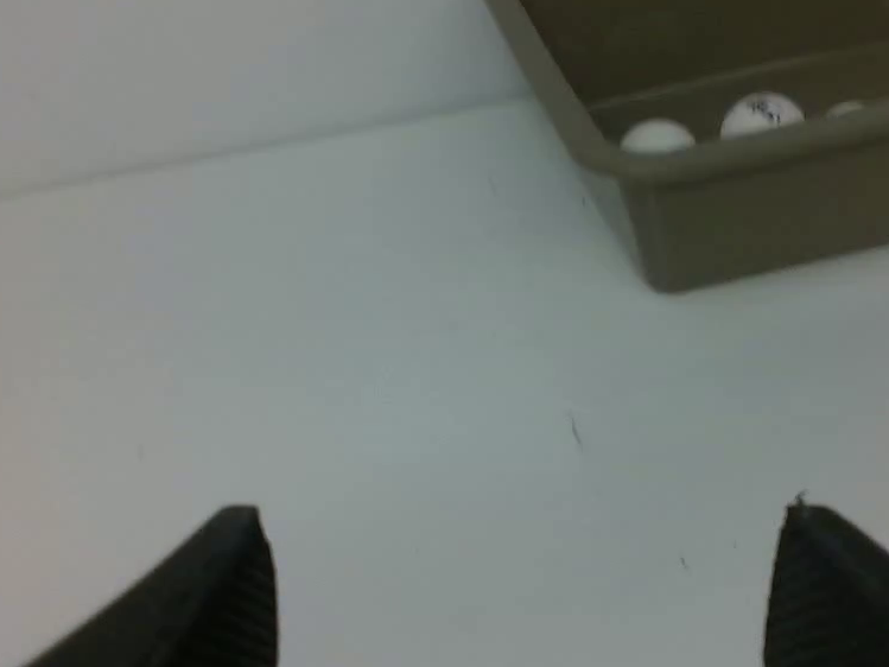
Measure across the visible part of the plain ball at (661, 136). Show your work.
Real size ≈ 3.1 cm
Edge pixels: (624, 136), (692, 136)
Size in the image = 692 − 624 = 68 px
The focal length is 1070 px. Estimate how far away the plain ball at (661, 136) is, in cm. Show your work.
Distance = focal length × real size / size in the image = 1070 × 3.1 / 68 = 48.8 cm
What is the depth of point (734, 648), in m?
0.333
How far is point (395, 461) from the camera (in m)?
0.411
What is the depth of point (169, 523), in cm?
39.8
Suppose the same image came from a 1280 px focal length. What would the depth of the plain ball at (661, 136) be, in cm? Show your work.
Distance = focal length × real size / size in the image = 1280 × 3.1 / 68 = 58.4 cm
